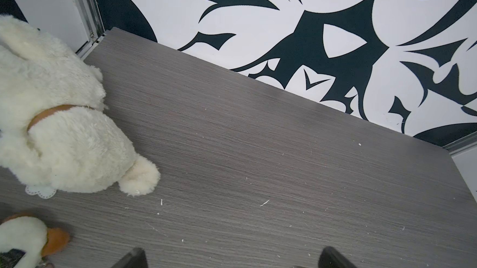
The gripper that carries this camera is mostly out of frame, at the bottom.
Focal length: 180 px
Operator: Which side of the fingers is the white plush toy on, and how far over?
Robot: 18.7 centimeters left
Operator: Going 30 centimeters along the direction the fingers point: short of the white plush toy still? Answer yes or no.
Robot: no
